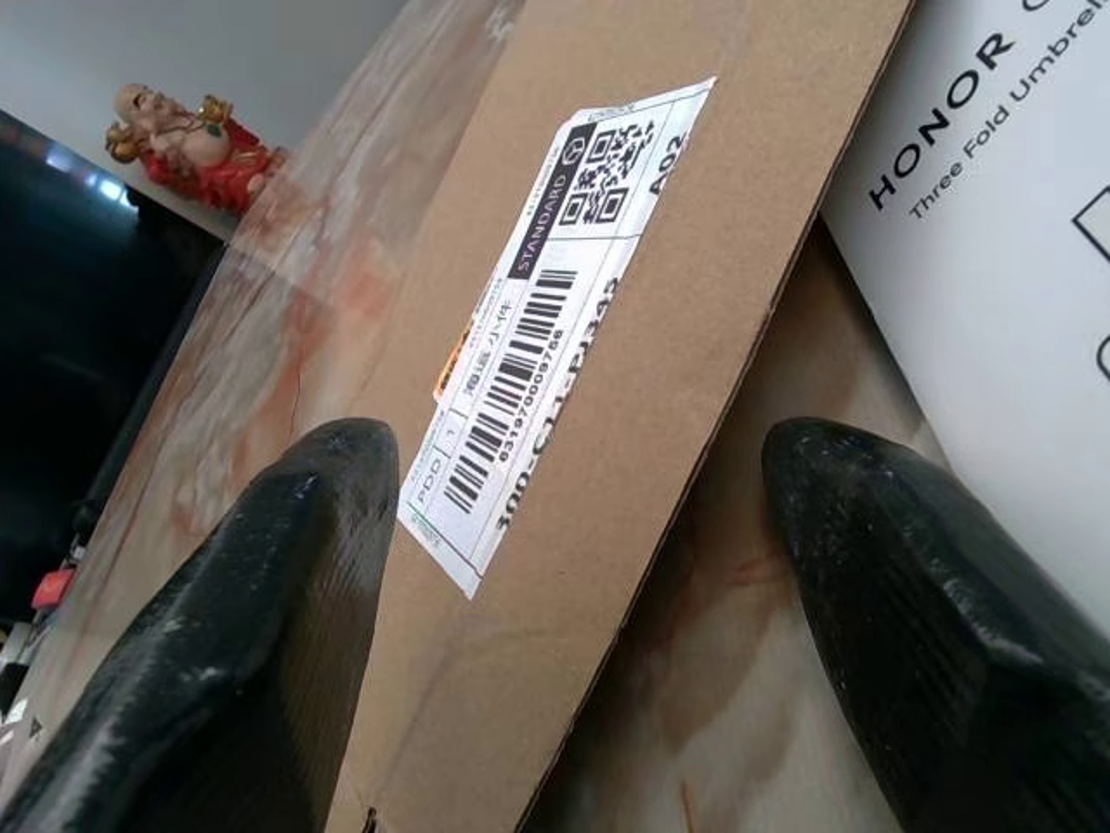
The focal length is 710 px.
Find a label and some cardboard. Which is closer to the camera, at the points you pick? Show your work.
Label: pixel (545, 302), depth ≈ 15.0 cm
Cardboard: pixel (476, 686), depth ≈ 11.2 cm
Depths: 11.2 < 15.0
Answer: cardboard
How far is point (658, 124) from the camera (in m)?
0.139
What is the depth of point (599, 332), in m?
0.128
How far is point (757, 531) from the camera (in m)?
0.106
